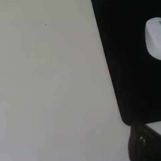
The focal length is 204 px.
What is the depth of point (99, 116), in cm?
39.0
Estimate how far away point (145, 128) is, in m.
0.11
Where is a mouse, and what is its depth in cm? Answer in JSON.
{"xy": [154, 36], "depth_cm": 41.1}
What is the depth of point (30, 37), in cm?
42.9
